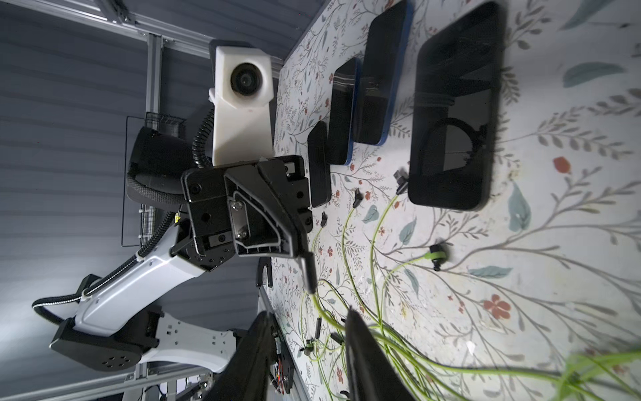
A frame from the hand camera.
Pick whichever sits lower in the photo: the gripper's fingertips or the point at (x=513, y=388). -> The point at (x=513, y=388)
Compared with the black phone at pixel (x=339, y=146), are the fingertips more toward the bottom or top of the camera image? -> Bottom
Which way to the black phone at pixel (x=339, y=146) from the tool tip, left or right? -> Right
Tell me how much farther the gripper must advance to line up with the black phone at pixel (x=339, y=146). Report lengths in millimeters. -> 292 millimeters
